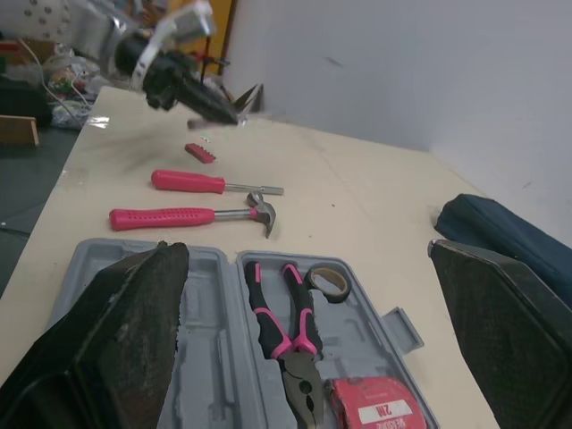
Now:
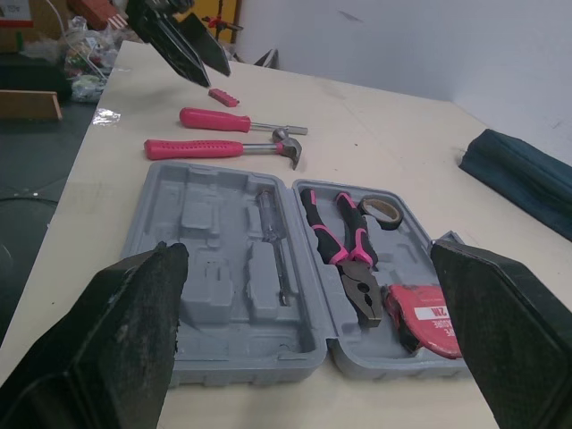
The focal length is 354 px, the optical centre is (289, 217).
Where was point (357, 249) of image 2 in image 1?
[301, 338]
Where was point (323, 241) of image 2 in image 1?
[265, 329]
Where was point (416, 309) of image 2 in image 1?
[359, 410]
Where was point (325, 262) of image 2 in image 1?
[266, 356]
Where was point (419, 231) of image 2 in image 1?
[367, 305]
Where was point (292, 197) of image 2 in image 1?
[235, 274]
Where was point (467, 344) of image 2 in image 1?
on the gripper
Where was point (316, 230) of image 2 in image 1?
[259, 314]
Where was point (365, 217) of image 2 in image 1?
[311, 292]
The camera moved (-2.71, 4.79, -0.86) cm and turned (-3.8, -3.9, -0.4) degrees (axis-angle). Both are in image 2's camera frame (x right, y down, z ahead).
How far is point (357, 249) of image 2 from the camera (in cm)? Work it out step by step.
Match in image 1: (301, 338)
Lens distortion: small
Corrected for the turn = (301, 338) rotated by (3.8, 3.9, 0.4) degrees = (324, 313)
Parallax in y = 313 - 249 = 64 px
Pixels from centre = 313 - 217 = 96 px
Depth = (focal length * move down - pixels from centre * move ahead) / parallax = (354 * 4.79 - 96 * (-0.86)) / 64 = (1695.66 - (-82.56)) / 64 = 1778.22 / 64 = 27.8 cm
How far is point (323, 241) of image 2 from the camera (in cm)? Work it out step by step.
Match in image 1: (265, 329)
Lens distortion: small
Corrected for the turn = (265, 329) rotated by (3.8, 3.9, 0.4) degrees = (289, 303)
Parallax in y = 303 - 241 = 62 px
Pixels from centre = 303 - 217 = 86 px
Depth = (focal length * move down - pixels from centre * move ahead) / parallax = (354 * 4.79 - 86 * (-0.86)) / 62 = (1695.66 - (-73.96)) / 62 = 1769.62 / 62 = 28.5 cm
